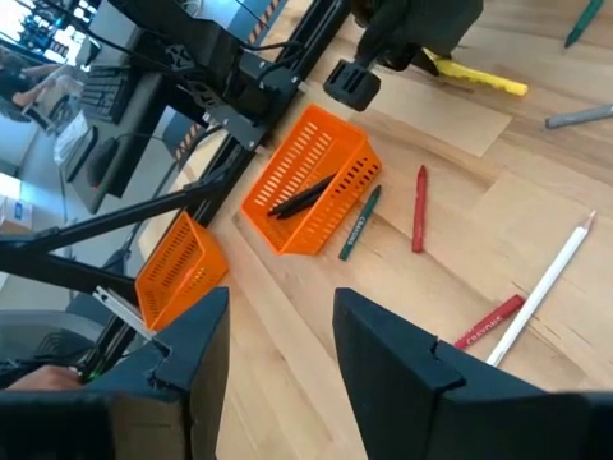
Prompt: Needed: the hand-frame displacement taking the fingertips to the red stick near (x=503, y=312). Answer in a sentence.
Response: Getting the fingertips onto the red stick near (x=503, y=312) requires moving 18.2 cm right, 10.8 cm down and 17.2 cm forward.

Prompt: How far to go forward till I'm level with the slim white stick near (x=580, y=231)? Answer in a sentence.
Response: Measured along the approach axis, the fingertips are short of the slim white stick near (x=580, y=231) by 17.6 cm.

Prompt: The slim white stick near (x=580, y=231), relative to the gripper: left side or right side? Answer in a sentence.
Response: The slim white stick near (x=580, y=231) is positioned to the gripper's right.

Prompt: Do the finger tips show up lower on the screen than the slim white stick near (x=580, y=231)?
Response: Yes.

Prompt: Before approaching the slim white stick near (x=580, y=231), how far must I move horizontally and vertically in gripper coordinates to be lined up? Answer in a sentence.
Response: In the gripper's own frame, pointing the fingers straight at the slim white stick near (x=580, y=231) calls for a shift of 22.5 cm right and 4.5 cm down.

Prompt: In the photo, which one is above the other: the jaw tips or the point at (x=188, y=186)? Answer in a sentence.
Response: The point at (x=188, y=186) appears above the jaw tips in the photo.

